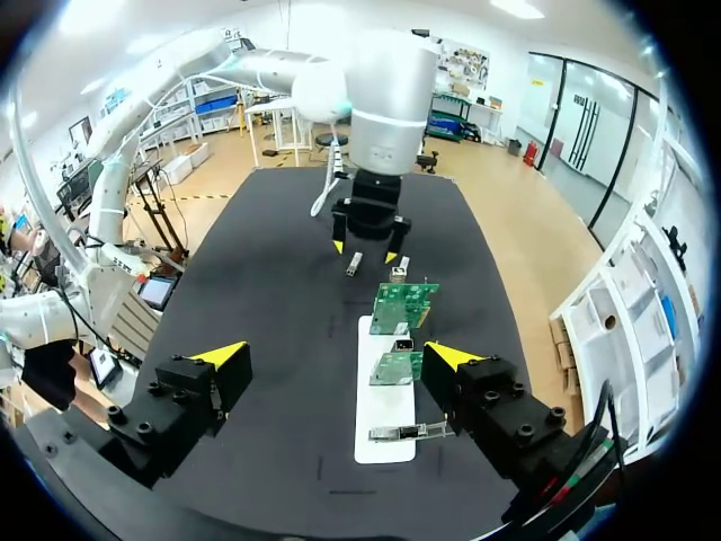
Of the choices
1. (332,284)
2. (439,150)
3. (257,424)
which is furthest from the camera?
(439,150)

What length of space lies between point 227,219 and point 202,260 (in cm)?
14.5

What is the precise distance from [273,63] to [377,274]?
15.88 inches

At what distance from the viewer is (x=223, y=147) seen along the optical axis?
2.934 metres

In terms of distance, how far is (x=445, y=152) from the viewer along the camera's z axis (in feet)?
9.000

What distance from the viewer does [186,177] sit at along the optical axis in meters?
2.363

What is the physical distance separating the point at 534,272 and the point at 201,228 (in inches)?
105.40

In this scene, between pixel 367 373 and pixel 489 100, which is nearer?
pixel 367 373

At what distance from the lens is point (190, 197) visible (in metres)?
2.030

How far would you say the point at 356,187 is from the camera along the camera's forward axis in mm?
327

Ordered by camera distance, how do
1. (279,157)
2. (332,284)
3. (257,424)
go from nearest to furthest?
1. (257,424)
2. (332,284)
3. (279,157)

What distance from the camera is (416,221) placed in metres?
0.548

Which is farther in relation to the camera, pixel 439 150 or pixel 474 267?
pixel 439 150

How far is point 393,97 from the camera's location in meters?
0.210

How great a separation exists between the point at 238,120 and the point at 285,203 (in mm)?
3936

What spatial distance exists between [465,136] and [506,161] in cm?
85.2

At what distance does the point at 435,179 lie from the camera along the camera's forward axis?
696 millimetres

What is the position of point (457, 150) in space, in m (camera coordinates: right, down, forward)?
(1.624, -1.603, 2.862)

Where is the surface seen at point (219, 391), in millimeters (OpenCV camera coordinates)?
(-46, 48, 69)

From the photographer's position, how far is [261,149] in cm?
267.0

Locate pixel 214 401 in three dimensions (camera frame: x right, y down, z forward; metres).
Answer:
(-0.046, 0.050, 0.065)

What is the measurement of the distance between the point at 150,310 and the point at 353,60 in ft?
2.740

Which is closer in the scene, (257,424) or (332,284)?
(257,424)
